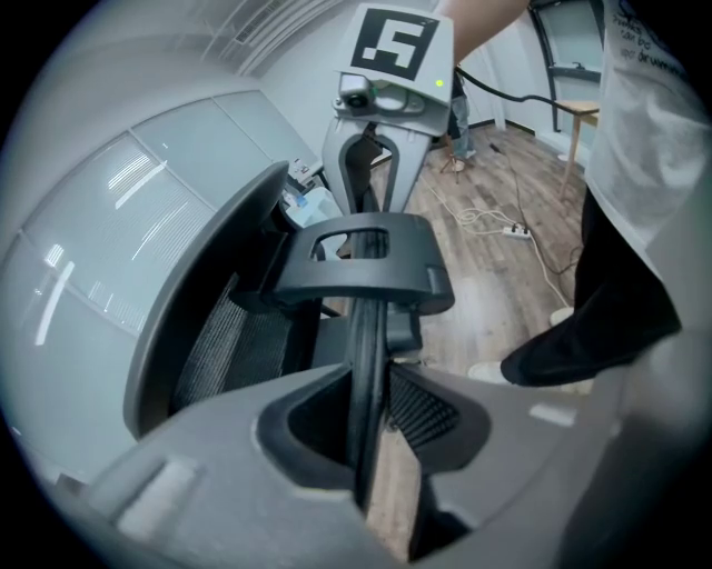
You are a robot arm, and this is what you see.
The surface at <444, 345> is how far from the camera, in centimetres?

95.3 cm

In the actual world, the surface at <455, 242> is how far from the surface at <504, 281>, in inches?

20.2 in

